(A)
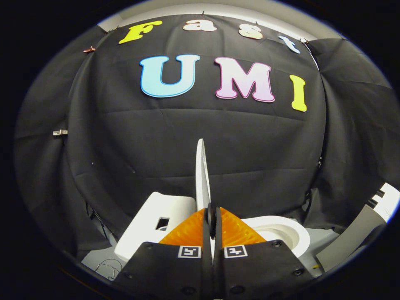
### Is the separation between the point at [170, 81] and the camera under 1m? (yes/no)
Yes

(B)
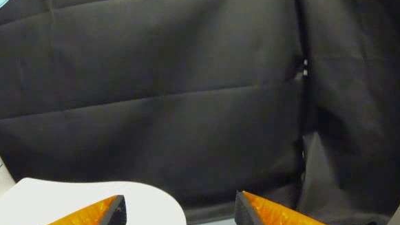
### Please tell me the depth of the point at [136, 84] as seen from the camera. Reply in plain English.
0.68m, roughly.

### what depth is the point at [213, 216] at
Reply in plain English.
Approximately 0.82m.

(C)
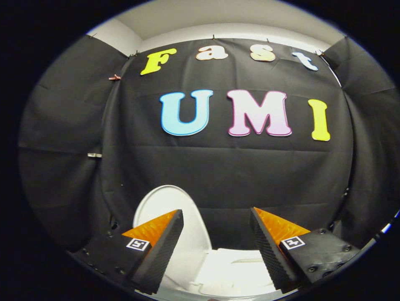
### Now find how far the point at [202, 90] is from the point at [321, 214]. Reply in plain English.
I'd say 1.23m.

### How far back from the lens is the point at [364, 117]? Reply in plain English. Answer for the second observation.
0.60m.

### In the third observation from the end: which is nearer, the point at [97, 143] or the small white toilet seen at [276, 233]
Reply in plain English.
the small white toilet seen at [276, 233]

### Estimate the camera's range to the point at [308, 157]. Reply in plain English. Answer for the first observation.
Roughly 0.79m.

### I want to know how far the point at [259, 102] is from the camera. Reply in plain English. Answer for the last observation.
Roughly 0.69m from the viewpoint.

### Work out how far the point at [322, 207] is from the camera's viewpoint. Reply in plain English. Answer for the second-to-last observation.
0.78m.

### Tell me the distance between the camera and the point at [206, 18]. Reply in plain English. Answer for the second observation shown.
Somewhere near 0.69m.

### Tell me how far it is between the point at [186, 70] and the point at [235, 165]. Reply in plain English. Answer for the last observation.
Just about 0.79m.

